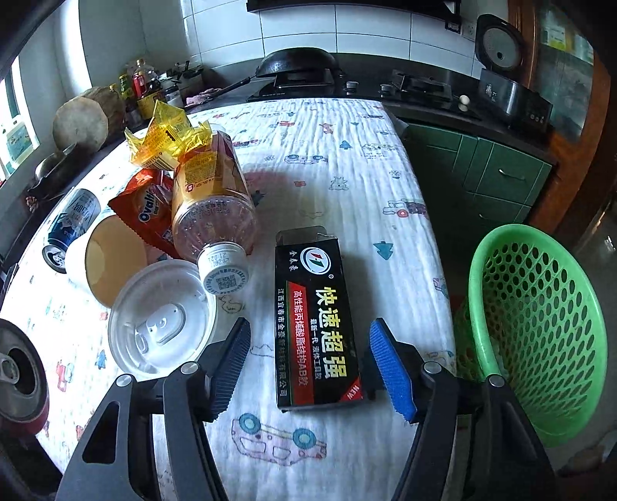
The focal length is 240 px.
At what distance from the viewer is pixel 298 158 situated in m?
0.279

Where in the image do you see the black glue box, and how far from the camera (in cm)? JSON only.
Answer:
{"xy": [316, 320], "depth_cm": 12.9}

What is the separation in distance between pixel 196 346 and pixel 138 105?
103.4cm

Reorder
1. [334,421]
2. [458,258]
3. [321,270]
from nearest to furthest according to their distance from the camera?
[334,421]
[321,270]
[458,258]

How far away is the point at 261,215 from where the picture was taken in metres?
0.215

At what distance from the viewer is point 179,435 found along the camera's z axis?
0.044 meters

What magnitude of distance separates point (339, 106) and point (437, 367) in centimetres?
51.8

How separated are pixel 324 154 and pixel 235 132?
0.633 feet

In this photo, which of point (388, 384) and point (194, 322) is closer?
point (388, 384)

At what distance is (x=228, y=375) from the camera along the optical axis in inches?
3.24

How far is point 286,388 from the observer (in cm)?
10.7

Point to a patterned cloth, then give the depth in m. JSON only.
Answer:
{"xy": [347, 162], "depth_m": 0.267}

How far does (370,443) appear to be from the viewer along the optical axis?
10.0 centimetres

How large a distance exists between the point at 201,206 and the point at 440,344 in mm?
177

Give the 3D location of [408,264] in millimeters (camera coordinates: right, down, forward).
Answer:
(77, 2, 171)

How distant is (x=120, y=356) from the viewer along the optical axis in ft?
0.392

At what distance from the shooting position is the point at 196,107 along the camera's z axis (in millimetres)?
638

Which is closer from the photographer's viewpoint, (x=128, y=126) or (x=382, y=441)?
(x=382, y=441)

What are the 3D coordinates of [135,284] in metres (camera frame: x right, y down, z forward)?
(-0.138, 0.018, 0.153)
